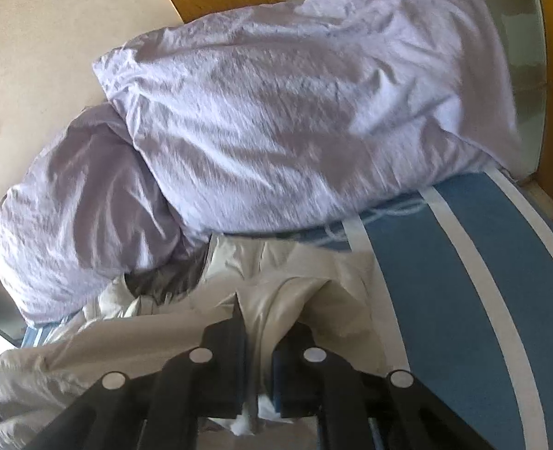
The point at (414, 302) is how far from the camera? Looks like 0.285m.
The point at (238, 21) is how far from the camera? Looks like 0.292m.
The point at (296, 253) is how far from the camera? Looks like 0.366m.
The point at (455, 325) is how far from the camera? Looks like 0.245m.
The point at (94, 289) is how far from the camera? Looks like 0.474m.
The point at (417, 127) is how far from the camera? Looks like 0.339m.
